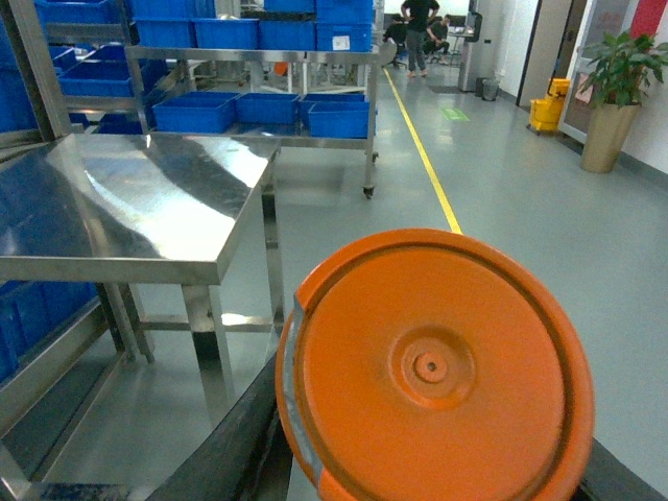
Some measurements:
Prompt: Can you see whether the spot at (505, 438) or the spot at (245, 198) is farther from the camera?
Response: the spot at (245, 198)

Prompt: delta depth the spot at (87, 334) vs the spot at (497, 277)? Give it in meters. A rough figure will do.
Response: 1.19m

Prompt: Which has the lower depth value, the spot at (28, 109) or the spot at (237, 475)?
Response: the spot at (237, 475)

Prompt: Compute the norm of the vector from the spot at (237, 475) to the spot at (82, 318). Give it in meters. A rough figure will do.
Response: 1.39m

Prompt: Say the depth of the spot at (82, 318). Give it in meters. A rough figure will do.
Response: 1.22m

